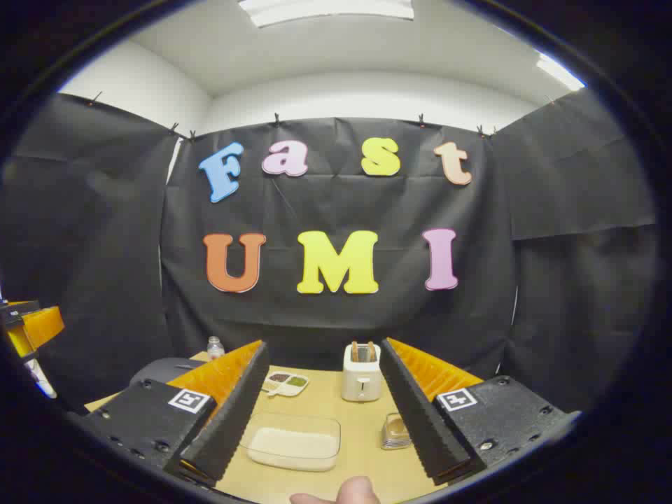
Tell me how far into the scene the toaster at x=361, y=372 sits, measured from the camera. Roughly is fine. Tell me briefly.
The camera sees the toaster at x=361, y=372 at a depth of 58 cm.

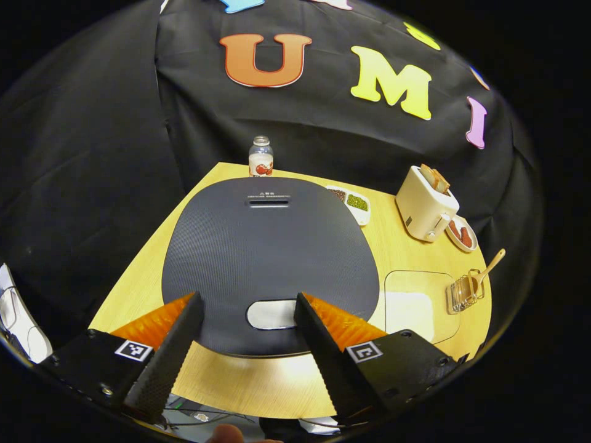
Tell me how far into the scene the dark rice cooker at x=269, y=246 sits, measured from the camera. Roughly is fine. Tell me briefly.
The camera sees the dark rice cooker at x=269, y=246 at a depth of 17 cm.

